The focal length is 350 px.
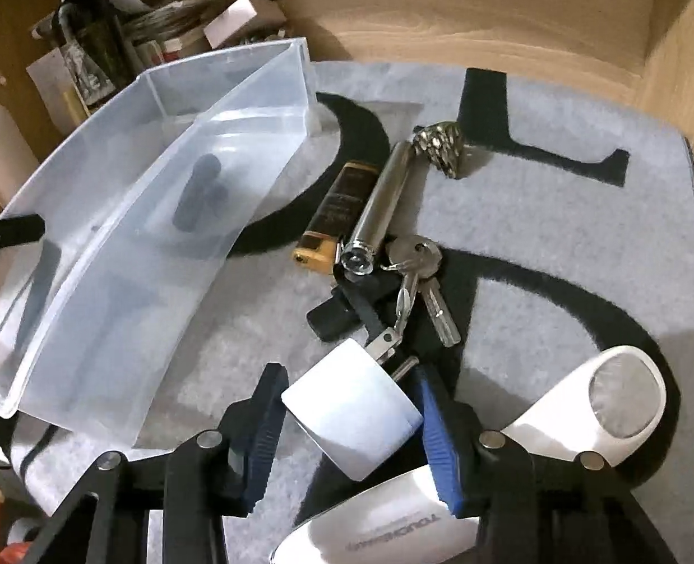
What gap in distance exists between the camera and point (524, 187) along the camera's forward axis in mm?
190

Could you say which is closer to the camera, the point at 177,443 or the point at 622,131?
the point at 177,443

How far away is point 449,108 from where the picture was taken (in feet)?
0.824

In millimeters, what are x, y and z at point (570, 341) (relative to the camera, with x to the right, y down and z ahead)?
(100, 26, 130)

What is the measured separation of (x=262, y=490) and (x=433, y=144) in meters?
0.195

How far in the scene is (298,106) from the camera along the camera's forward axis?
0.719 ft

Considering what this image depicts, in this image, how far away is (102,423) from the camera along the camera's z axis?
104mm

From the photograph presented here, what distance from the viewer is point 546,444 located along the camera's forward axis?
8.1cm

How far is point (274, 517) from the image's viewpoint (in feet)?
0.344

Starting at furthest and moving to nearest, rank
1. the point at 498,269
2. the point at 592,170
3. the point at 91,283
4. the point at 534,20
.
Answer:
the point at 534,20
the point at 592,170
the point at 498,269
the point at 91,283

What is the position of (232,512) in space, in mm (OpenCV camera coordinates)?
(-26, 52, 62)

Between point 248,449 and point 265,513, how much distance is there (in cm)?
5.6

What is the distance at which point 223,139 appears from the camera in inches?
5.97

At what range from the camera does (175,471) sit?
0.204 ft

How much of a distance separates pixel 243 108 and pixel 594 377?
194mm

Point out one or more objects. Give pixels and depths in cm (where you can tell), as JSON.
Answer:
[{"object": "white shell-shaped case", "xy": [385, 535], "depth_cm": 7.9}, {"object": "silver torch", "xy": [376, 213], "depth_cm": 17.2}, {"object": "white plug", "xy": [351, 412], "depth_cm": 9.9}, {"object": "studded metal ring", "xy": [441, 148]}, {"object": "brown lighter", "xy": [337, 218], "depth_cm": 17.7}, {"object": "white magnifier", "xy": [609, 401], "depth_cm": 8.3}]

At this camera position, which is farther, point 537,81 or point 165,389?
point 537,81

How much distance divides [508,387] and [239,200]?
163 mm
